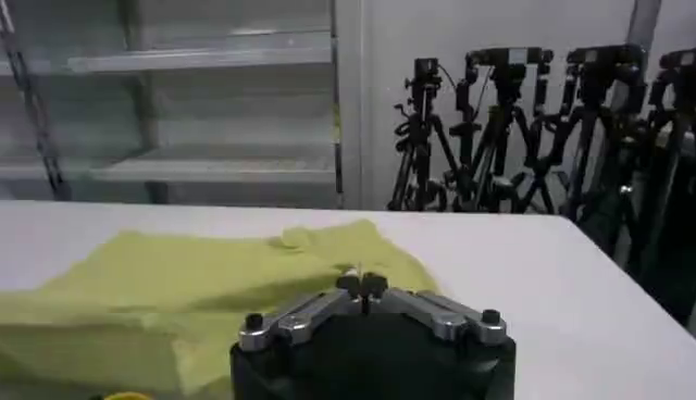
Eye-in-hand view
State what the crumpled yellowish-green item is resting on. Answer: It is resting on the white table.
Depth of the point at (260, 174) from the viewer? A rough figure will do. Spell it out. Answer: One hundred fifteen centimetres.
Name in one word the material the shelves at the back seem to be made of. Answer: Metal
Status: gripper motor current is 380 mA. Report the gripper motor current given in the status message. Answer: The gripper motor current is 380 mA.
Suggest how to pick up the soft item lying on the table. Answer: Pinch a raised fold and lift gently.
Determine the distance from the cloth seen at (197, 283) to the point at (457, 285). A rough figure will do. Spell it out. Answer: Thirty-three centimetres.
